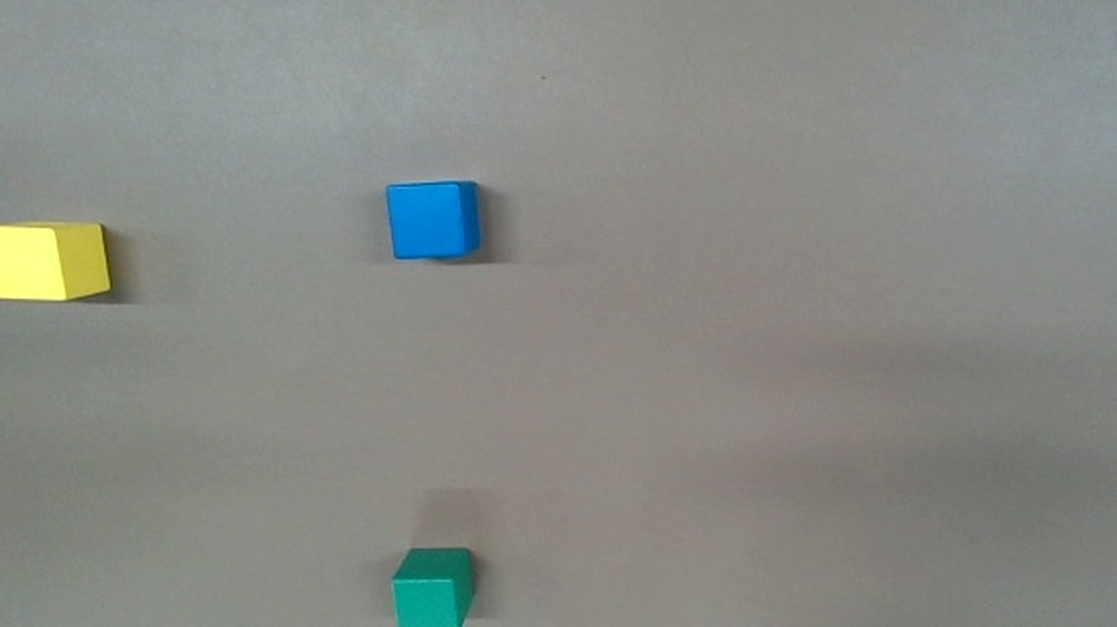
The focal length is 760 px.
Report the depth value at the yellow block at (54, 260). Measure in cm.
About 51.7cm.

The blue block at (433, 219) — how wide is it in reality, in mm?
About 61mm.

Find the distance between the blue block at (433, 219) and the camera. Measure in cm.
About 50.6cm.

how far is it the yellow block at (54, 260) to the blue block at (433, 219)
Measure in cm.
About 26.6cm.

